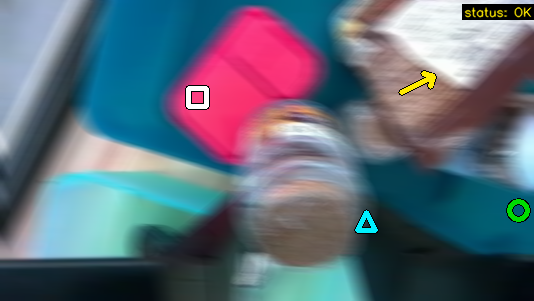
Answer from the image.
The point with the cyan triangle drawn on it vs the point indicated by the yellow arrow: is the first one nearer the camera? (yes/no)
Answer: yes
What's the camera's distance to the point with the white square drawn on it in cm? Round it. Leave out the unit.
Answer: 12
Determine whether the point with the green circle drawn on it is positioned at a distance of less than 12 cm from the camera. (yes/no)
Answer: no
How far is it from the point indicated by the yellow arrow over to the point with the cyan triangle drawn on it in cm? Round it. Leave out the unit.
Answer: 8
